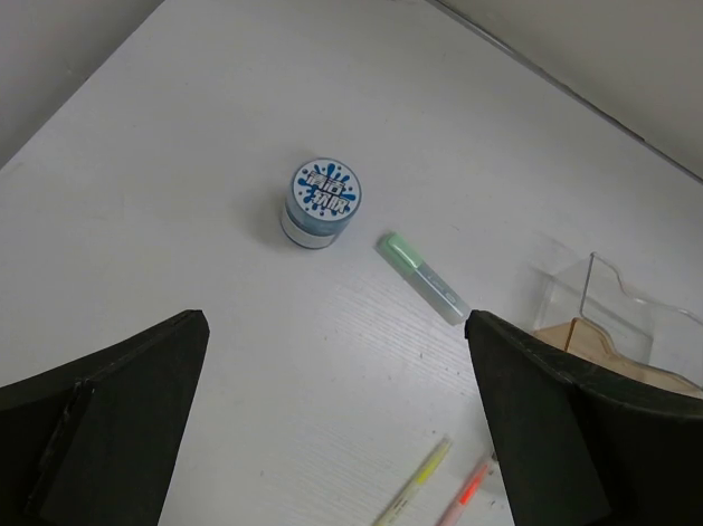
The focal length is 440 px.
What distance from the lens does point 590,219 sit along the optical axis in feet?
1.779

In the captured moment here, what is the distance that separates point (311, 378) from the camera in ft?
1.313

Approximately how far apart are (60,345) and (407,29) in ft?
1.686

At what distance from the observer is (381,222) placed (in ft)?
1.522

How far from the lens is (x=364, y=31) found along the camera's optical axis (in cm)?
53.1

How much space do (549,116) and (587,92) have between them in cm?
9.3

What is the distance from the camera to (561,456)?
0.084 meters

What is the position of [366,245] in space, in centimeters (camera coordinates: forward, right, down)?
(45.2, 1.5, -1.8)

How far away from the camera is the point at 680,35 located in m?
0.502

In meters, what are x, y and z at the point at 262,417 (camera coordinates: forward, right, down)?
(0.380, -0.078, 0.135)

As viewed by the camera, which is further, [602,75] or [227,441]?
[602,75]

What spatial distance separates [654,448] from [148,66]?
20.13 inches

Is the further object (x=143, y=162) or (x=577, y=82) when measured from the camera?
(x=577, y=82)

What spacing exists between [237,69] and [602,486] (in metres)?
0.496

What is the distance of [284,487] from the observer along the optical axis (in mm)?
369

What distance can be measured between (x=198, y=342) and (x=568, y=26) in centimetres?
61.4

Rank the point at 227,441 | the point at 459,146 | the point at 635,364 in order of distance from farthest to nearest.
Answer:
1. the point at 459,146
2. the point at 635,364
3. the point at 227,441

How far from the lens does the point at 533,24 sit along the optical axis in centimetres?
56.7

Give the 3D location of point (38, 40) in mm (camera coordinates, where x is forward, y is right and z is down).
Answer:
(398, -284, -202)

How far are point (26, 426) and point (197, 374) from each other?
7.3cm

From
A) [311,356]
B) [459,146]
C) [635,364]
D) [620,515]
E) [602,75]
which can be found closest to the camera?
[620,515]

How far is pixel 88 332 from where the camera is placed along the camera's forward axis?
1.194ft

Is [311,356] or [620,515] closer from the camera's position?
[620,515]
